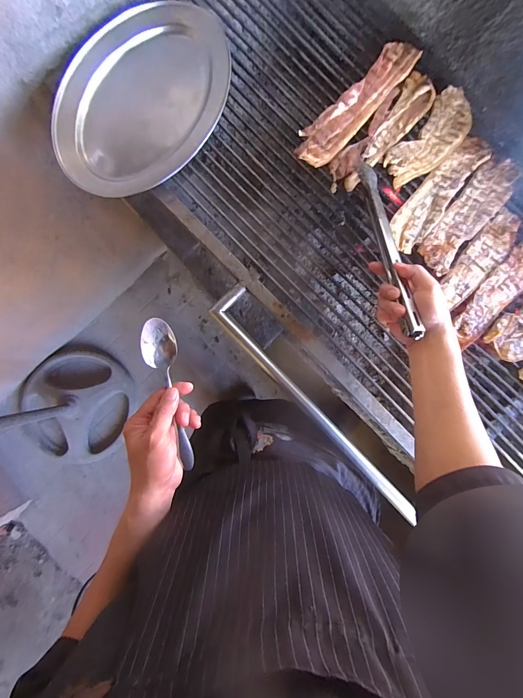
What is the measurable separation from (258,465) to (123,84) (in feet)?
2.280

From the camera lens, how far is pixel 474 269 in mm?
584

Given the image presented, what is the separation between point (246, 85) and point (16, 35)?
37.8 centimetres

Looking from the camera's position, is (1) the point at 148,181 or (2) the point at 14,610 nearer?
(1) the point at 148,181

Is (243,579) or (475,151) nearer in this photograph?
(243,579)

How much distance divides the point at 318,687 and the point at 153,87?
31.74 inches

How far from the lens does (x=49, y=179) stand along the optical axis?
0.781m

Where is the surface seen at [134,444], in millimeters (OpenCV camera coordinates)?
(-148, 112, 371)

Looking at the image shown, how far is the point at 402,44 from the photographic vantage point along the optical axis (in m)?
0.605

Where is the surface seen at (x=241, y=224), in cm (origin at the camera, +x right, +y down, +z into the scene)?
(-3.7, -22.7, 58.1)

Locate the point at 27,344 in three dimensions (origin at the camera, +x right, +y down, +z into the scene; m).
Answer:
(-0.848, -0.017, 1.152)

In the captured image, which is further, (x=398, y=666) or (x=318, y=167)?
(x=318, y=167)

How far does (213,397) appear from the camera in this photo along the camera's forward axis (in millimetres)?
1425

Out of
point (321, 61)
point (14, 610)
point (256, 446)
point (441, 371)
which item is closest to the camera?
point (441, 371)

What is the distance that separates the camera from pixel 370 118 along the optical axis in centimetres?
59.6

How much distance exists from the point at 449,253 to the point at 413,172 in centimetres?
16.5

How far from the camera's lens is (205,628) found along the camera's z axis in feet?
0.753

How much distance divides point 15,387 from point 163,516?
4.423 feet

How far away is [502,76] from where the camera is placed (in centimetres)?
57.9

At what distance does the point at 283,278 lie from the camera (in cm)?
57.6

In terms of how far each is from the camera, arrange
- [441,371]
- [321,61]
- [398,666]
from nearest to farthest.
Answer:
[398,666] → [441,371] → [321,61]

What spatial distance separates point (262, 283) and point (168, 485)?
0.359 metres

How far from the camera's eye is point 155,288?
143.7 centimetres
